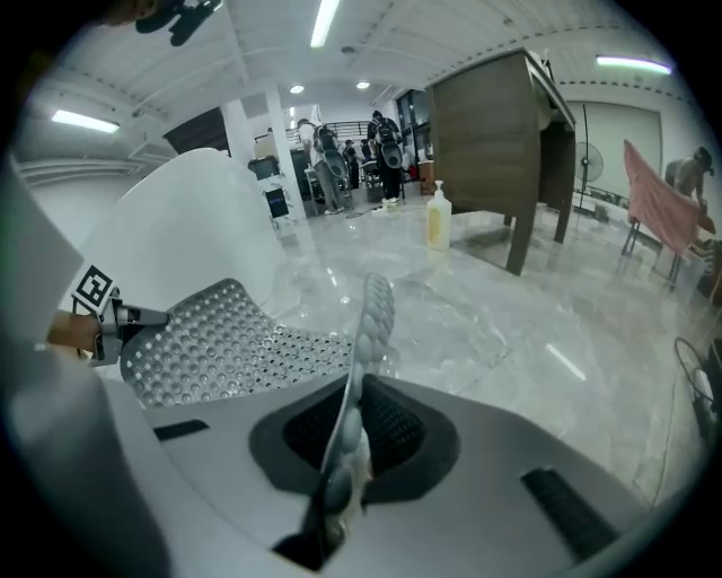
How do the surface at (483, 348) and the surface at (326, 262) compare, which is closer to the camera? surface at (483, 348)
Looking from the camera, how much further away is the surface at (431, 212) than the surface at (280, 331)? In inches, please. 9.5
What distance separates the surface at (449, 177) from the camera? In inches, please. 23.4
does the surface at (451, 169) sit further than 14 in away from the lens Yes
